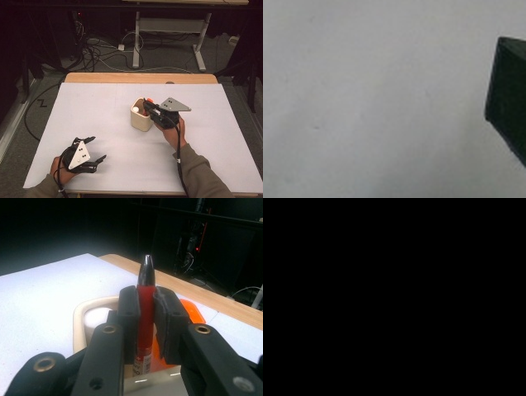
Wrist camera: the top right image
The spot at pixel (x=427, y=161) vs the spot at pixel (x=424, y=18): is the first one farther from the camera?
nope
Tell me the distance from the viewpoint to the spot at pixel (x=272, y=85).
0.169 m
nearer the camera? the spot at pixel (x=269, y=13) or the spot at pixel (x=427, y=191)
the spot at pixel (x=427, y=191)
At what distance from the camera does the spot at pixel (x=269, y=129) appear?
0.155 m
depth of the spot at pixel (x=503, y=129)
0.107 m
